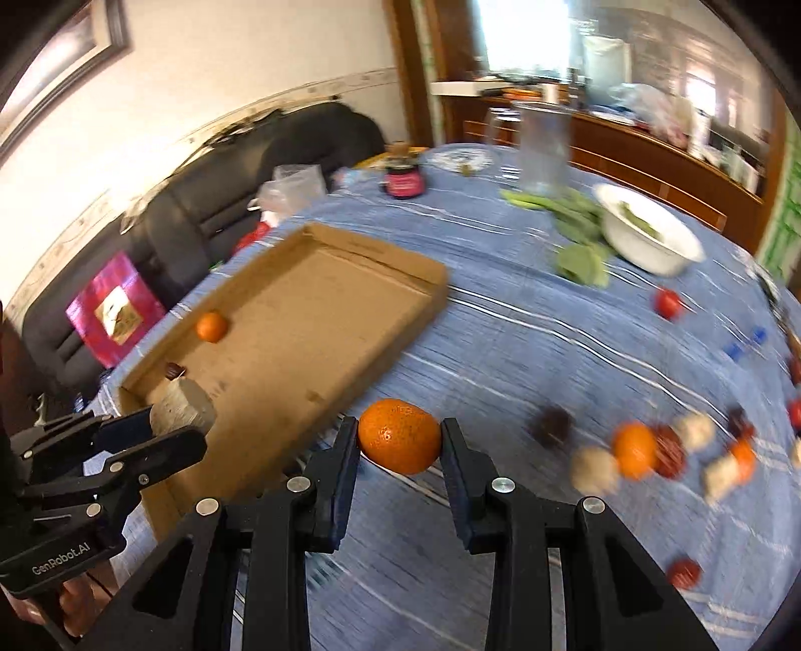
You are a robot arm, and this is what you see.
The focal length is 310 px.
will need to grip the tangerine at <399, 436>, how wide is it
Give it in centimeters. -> 3.2 centimeters
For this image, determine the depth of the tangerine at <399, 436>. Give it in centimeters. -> 10.3 centimeters
